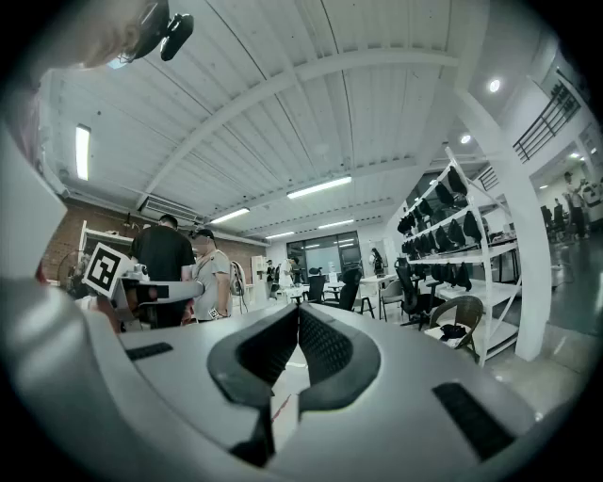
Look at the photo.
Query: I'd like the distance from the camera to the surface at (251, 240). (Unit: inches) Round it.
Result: 200 in
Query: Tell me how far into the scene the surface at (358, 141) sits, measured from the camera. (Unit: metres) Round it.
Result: 1.87 m
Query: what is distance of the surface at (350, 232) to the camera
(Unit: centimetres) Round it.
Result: 485 cm
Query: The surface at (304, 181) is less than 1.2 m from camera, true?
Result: No
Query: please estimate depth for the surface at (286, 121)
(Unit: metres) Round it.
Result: 1.51 m
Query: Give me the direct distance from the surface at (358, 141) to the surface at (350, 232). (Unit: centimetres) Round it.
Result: 337 cm
